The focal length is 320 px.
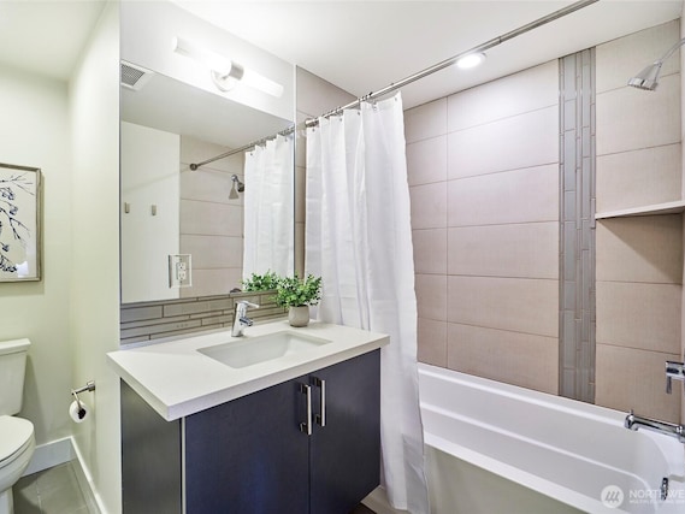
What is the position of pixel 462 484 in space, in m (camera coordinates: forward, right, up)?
(1.37, 0.50, -0.94)

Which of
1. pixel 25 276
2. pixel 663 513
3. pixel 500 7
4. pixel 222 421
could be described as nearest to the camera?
pixel 222 421

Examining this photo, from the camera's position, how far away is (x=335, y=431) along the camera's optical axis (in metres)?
1.23

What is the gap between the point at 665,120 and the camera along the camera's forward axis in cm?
154

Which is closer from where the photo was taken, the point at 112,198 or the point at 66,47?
the point at 112,198

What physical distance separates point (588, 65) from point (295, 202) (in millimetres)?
1686

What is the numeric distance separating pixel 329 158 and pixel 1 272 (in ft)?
6.10

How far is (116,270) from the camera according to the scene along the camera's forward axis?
118 cm

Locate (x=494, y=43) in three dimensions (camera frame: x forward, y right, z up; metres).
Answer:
(1.28, 0.58, 0.82)

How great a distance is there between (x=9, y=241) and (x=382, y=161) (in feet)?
6.67

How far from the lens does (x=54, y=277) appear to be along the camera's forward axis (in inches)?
71.4

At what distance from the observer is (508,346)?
2009 mm

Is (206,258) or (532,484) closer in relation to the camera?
(532,484)

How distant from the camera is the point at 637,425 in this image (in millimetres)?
1316

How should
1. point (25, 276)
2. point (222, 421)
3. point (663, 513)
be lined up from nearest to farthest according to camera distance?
point (222, 421) → point (663, 513) → point (25, 276)

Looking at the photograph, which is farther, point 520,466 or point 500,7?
point 520,466

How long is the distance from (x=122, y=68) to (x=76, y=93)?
0.80 meters

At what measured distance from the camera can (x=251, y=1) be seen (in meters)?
1.35

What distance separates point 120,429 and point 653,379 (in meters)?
2.33

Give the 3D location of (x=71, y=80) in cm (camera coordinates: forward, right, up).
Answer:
(178, -156, 102)

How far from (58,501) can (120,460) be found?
85 cm

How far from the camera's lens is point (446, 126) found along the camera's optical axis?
2.26 meters

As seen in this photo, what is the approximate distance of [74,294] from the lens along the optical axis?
1.78 m
